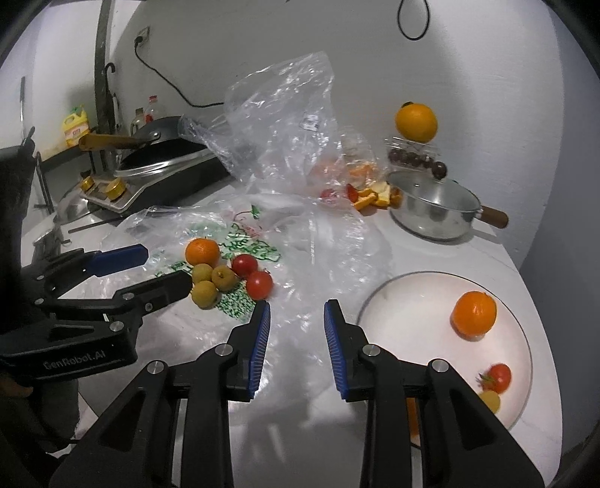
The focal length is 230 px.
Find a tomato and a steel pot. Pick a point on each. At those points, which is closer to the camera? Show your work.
Tomato: pixel (259, 283), depth ≈ 20.9 cm
Steel pot: pixel (436, 209), depth ≈ 27.5 cm
Comparison: 20.9 < 27.5
Answer: tomato
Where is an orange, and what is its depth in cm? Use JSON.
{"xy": [473, 314], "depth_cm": 14.5}
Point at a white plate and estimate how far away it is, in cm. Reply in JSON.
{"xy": [405, 317], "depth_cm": 18.6}
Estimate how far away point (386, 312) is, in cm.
18.6
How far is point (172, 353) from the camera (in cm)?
16.2
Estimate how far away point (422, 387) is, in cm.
5.8
